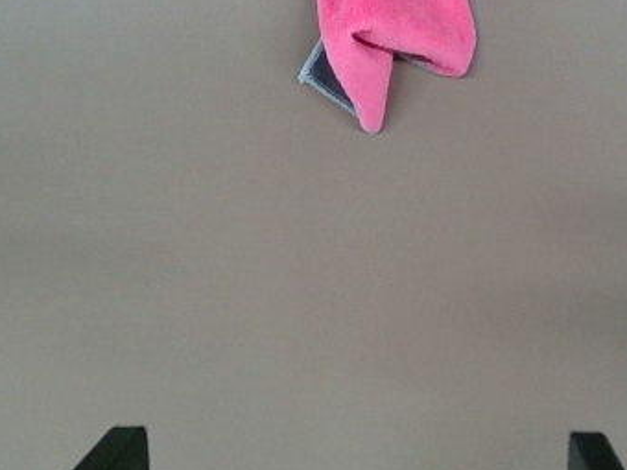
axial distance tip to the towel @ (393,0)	362mm
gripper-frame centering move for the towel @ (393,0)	1mm right; 151mm up
